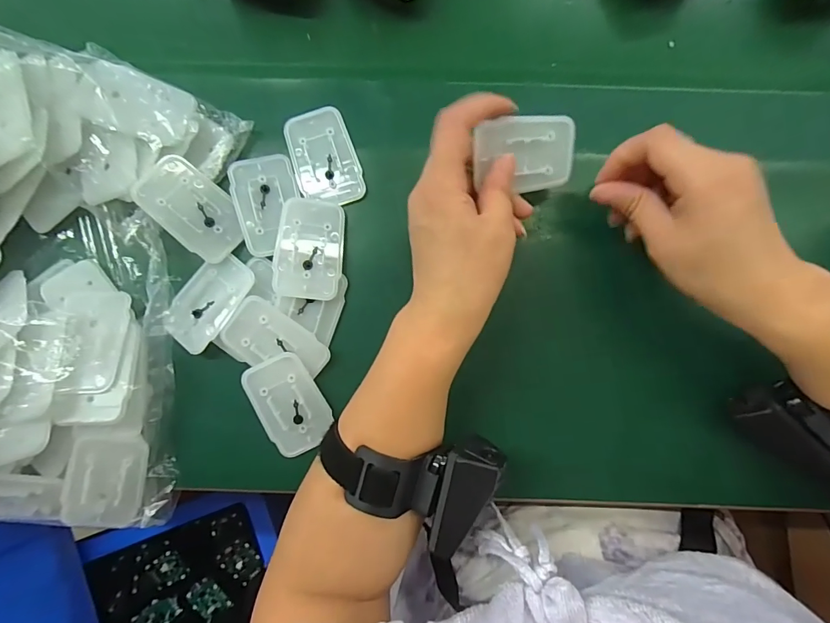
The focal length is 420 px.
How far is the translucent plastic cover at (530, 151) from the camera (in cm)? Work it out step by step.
Edge pixels: (472, 154), (573, 154)
Real span ≈ 6.4 cm
Span in pixels = 573 − 472 = 101 px
Depth = focal length × real span ÷ span in pixels = 420 × 6.4 ÷ 101 = 26.6 cm
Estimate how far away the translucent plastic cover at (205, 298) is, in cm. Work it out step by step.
Edge pixels: (242, 262), (176, 340)
Real span ≈ 7.1 cm
Span in pixels = √((242 − 176)² + (340 − 262)²) = 102 px
Depth = focal length × real span ÷ span in pixels = 420 × 7.1 ÷ 102 = 29.2 cm
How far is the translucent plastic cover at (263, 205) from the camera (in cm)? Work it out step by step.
Edge pixels: (241, 160), (271, 256)
Real span ≈ 7.0 cm
Span in pixels = √((271 − 241)² + (256 − 160)²) = 101 px
Depth = focal length × real span ÷ span in pixels = 420 × 7.0 ÷ 101 = 29.1 cm
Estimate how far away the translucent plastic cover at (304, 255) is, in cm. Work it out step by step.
Edge pixels: (308, 199), (308, 299)
Real span ≈ 6.9 cm
Span in pixels = 299 − 199 = 100 px
Depth = focal length × real span ÷ span in pixels = 420 × 6.9 ÷ 100 = 29.0 cm
